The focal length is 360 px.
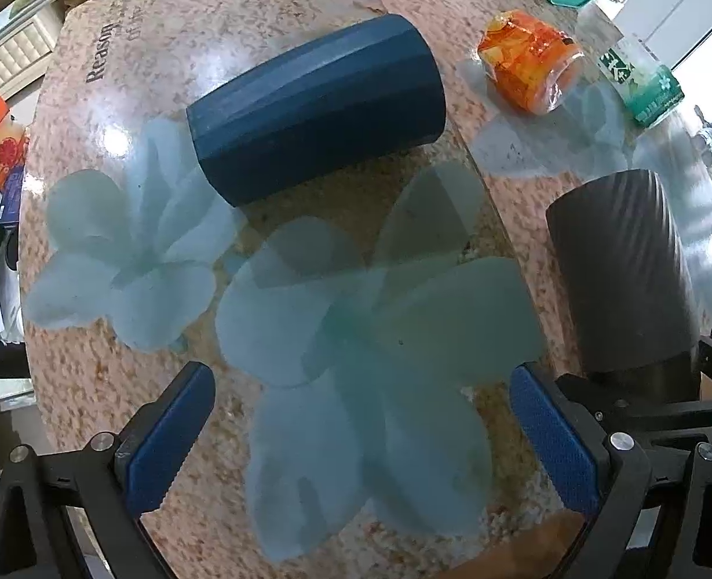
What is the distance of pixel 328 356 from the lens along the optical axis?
0.181 metres

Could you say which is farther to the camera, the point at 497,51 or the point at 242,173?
the point at 497,51

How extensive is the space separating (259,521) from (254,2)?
1.241 ft

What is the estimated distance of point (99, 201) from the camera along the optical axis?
185mm

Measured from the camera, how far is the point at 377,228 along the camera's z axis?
19.4 centimetres

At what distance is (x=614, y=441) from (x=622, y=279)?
121mm

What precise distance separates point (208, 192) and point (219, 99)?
0.063 m

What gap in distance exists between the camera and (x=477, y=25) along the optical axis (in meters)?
0.233

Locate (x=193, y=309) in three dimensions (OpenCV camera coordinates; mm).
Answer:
(-88, 12, 180)

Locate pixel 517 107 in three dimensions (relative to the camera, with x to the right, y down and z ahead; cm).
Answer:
(11.9, -13.3, 21.8)

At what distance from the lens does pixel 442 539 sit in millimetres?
167

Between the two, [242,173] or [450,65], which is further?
[450,65]

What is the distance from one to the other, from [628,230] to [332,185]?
167mm

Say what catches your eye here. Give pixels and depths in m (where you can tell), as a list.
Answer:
- round glass table (156, 24)
- green patterned cup (642, 84): 0.192 m
- orange cup (529, 61): 0.169 m
- dark blue cup (318, 108): 0.139 m

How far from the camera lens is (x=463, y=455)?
0.581ft

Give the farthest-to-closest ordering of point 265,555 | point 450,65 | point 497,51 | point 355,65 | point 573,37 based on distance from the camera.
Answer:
point 573,37
point 450,65
point 497,51
point 265,555
point 355,65

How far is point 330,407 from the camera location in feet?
0.581

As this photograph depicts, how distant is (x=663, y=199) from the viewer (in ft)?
0.459
